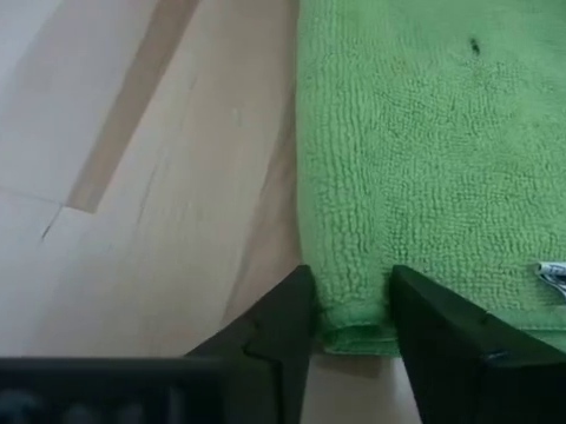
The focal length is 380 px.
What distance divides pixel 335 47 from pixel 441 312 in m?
0.10

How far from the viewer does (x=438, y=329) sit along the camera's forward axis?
7.1 cm

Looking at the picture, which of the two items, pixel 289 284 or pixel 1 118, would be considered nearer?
pixel 289 284

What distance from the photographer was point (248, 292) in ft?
0.38

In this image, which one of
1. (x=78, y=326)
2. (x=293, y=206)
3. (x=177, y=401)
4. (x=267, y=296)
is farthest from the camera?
(x=293, y=206)

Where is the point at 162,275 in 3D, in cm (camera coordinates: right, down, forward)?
(-3.5, 1.9, 11.5)

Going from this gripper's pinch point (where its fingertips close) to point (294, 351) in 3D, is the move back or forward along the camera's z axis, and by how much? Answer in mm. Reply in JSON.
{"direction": "back", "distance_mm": 40}

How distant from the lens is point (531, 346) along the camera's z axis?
0.06m

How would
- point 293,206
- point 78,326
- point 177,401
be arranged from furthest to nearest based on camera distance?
point 293,206 → point 78,326 → point 177,401

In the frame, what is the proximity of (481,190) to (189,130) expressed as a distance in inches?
4.09

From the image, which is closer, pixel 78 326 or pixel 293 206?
pixel 78 326

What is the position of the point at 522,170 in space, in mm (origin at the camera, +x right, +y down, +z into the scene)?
(88, -15, 133)

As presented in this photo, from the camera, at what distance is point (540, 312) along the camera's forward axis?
0.11 meters

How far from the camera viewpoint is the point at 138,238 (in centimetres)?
11.9

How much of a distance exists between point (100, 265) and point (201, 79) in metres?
0.07

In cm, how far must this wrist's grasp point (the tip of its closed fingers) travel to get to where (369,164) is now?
3.8

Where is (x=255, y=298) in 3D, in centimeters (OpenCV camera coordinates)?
(-0.8, 2.6, 11.6)

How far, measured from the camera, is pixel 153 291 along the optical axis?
0.372ft

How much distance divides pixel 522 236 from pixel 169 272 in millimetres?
115

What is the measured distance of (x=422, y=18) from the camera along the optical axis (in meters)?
0.15

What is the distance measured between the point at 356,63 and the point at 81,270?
11.2 cm

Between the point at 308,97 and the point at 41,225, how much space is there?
0.09m

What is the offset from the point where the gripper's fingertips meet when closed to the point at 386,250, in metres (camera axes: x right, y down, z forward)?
(0.011, -0.007, 0.005)

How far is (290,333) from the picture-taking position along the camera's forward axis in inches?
2.61

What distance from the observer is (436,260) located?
0.12 m

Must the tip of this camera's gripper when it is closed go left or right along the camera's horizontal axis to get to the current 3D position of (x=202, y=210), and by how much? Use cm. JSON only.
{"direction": "left", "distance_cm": 4.5}

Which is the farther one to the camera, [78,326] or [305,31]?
[305,31]
